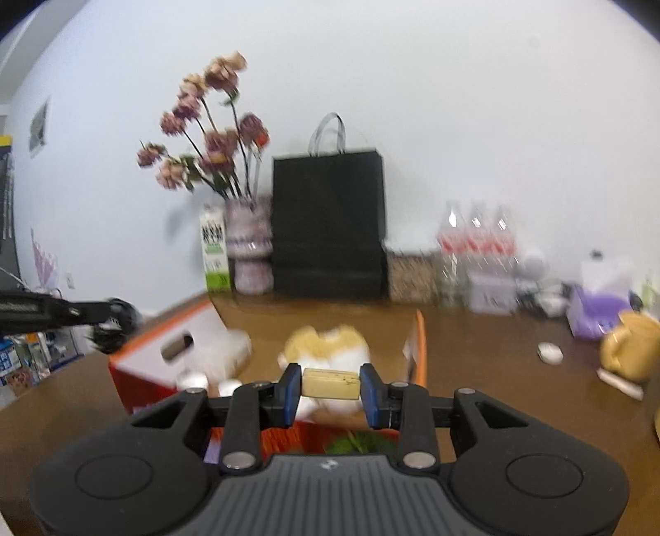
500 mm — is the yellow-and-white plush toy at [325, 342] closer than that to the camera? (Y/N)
Y
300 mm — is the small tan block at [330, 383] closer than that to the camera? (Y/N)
Y
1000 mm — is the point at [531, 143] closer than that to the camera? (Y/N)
Y
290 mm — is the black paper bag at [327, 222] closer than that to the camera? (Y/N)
N
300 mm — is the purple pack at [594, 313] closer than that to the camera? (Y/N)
N
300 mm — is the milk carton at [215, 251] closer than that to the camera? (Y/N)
N
